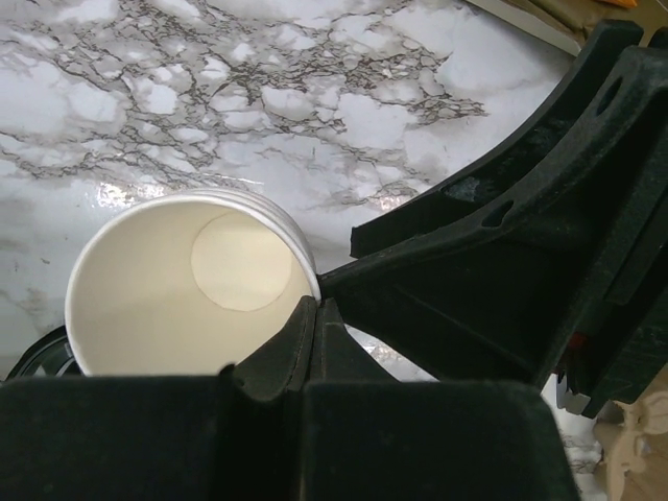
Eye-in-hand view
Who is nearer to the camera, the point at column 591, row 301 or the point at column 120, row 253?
point at column 591, row 301
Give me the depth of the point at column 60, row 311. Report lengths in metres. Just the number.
0.289
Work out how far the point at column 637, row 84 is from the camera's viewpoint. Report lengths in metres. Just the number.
0.071
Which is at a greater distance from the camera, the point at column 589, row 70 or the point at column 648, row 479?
point at column 648, row 479
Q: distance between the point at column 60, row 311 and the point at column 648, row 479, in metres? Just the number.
0.514
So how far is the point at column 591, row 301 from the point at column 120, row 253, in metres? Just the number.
0.150
